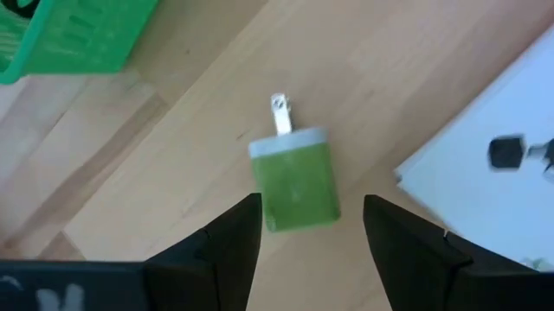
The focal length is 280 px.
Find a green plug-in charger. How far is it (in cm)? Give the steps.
Location: (289, 155)
Edge pixels: (253, 167), (329, 153)
Apparent size = sqrt((329 - 253)^2 + (167 - 153)^2) = 77 px
Physical size ≈ 3.2 cm
Depth = focal length * physical size / apparent size = 280 * 3.2 / 77 = 11.6 cm
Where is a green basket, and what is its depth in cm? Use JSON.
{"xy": [80, 34], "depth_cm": 11.3}
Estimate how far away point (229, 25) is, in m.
0.15
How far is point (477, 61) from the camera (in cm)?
12.9
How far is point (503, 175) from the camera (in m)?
0.12
